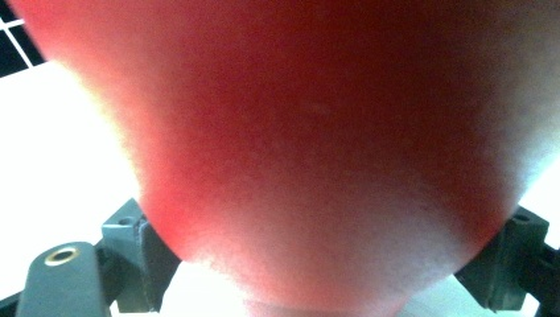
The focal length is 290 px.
Of pixel 41,237 and pixel 128,297, which is a longer way from the camera?
a. pixel 128,297
b. pixel 41,237
b. pixel 41,237
Tell me how far into the scene pixel 141,296 sits, measured from the camera.
a. 42 mm
b. 70 mm
c. 26 mm
b. 70 mm
Based on this photo, what's the distance between pixel 41,237 and pixel 141,296?
a. 139 mm
b. 67 mm
a. 139 mm
What's the camera's distance to pixel 41,241?
a. 286 mm
b. 509 mm
c. 161 mm
c. 161 mm
Need the farther of pixel 181,288 and pixel 68,141 from the camera.
a. pixel 68,141
b. pixel 181,288
a. pixel 68,141
So how far away from us is pixel 110,252 in this picture?
a. 31 mm
b. 143 mm
c. 14 mm
d. 67 mm
d. 67 mm
So how far is pixel 181,288 from pixel 68,141?
a. 84 mm
b. 171 mm
b. 171 mm
How far is pixel 128,297 away from pixel 110,252?
13 mm
